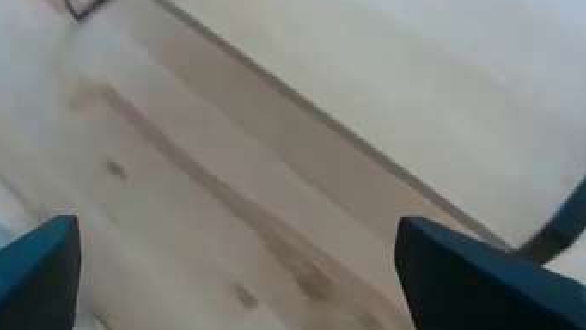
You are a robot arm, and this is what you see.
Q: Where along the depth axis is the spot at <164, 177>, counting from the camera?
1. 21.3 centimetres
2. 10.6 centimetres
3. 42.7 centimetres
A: 3
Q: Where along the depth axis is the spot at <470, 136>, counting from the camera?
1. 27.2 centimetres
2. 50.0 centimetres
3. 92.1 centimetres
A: 1
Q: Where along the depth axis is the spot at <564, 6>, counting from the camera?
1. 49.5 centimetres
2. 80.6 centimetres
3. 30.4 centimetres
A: 3
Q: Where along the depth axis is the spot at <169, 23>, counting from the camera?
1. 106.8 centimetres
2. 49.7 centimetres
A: 2
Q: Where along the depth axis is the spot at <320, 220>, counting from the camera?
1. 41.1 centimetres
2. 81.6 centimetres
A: 1
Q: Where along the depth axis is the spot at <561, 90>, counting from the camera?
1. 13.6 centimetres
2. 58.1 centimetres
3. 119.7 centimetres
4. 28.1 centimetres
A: 4
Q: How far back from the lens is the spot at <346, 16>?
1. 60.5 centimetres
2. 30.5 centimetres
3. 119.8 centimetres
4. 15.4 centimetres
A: 2
